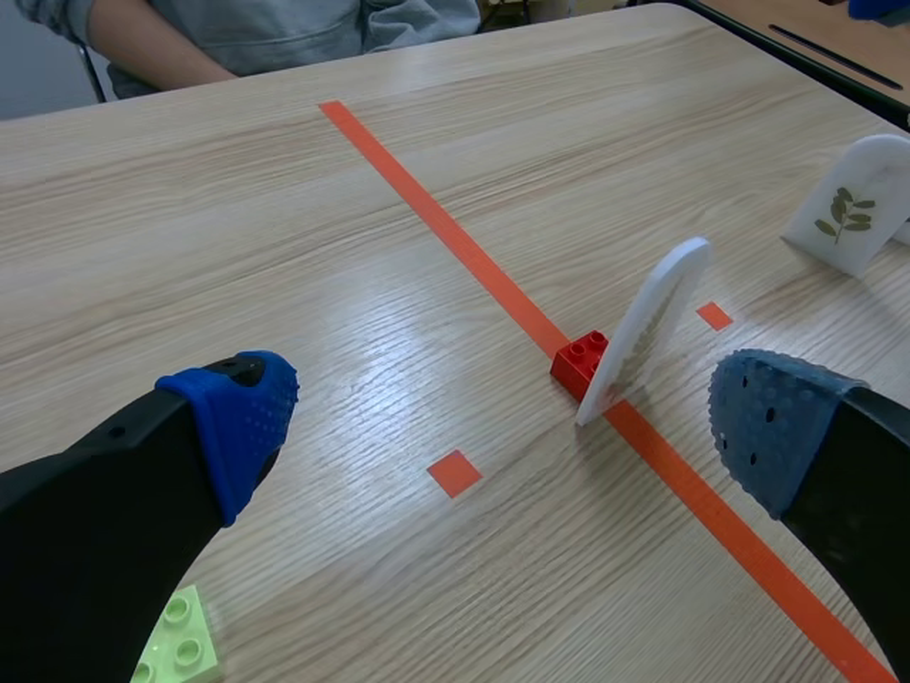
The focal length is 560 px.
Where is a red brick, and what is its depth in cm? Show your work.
Position in the image: (582, 360)
Endpoints: (564, 387), (589, 333)
Apparent span = √((589 − 564)² + (387 − 333)²) = 60 px
True span ≈ 3.5 cm
Distance from the camera = focal length × true span / apparent span = 560 × 3.5 / 60 = 32.7 cm
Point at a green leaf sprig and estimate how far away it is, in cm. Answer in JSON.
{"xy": [849, 214], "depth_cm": 40.0}
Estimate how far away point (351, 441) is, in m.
0.281
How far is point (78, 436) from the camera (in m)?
0.263
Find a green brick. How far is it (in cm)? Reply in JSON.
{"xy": [178, 648], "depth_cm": 20.9}
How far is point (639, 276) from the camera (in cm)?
38.6
